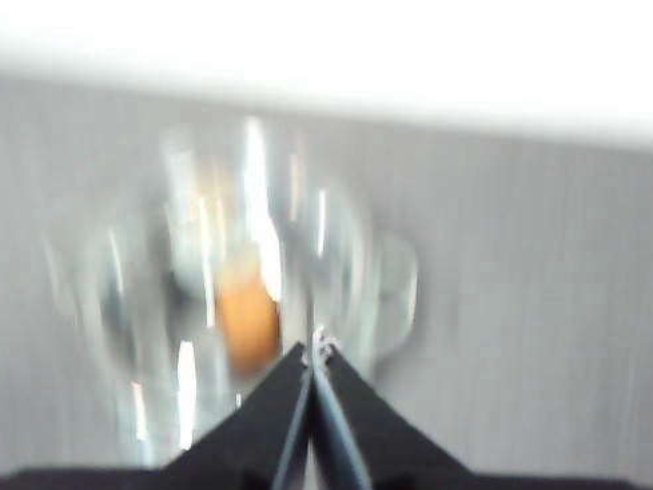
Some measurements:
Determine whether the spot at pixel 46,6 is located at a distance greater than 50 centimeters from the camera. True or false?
True
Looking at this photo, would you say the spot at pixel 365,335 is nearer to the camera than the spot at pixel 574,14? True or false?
True
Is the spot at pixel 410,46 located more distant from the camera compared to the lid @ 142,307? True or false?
True
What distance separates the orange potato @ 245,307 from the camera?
~49.7 centimeters
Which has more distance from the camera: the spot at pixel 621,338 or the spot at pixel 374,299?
The spot at pixel 621,338
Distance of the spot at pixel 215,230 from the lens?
~43.7 centimeters
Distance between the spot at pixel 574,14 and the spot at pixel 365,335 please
~48.1 centimeters
